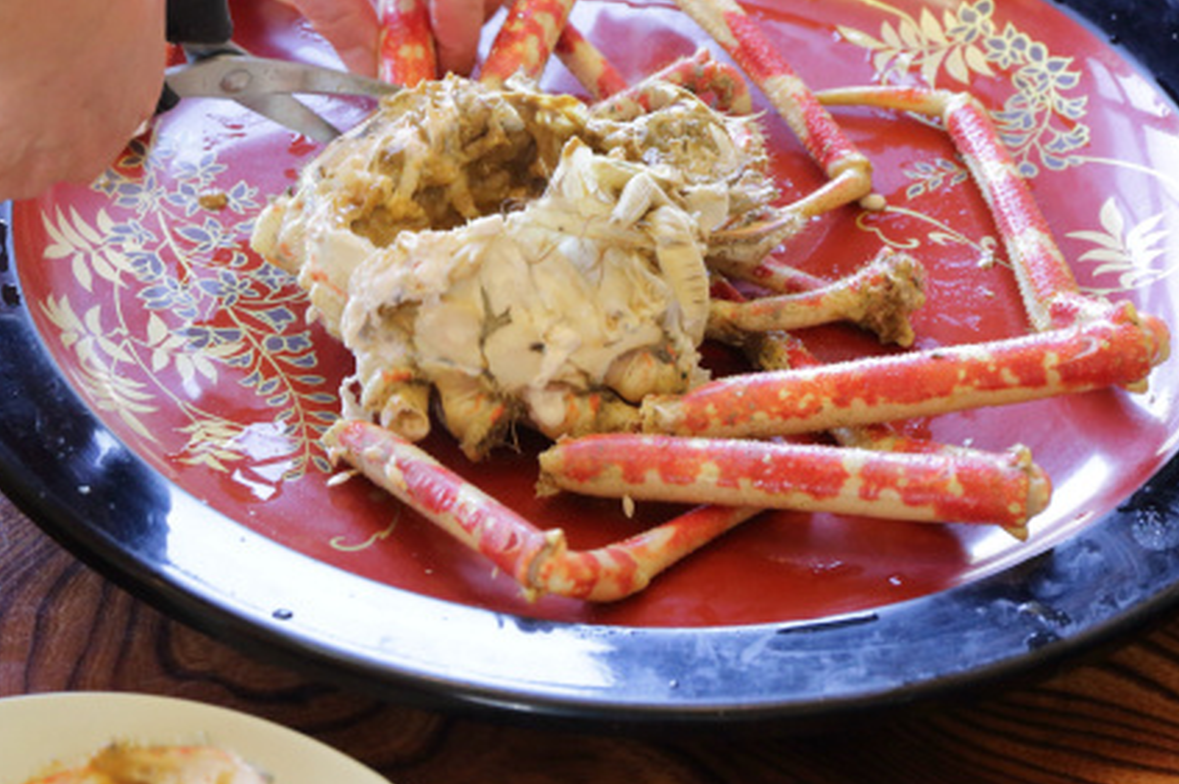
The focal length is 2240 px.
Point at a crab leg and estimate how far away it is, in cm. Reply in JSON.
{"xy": [921, 379], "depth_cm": 68.6}
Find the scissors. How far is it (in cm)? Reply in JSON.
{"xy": [215, 12], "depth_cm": 71.4}
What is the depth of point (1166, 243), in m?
0.78
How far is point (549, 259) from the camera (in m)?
0.71
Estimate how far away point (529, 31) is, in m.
0.84
